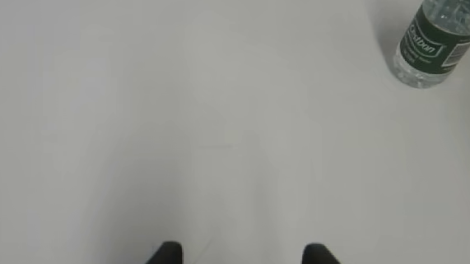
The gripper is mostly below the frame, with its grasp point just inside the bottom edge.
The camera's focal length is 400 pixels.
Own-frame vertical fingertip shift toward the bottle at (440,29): up
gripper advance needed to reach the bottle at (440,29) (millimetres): 291
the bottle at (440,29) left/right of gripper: right
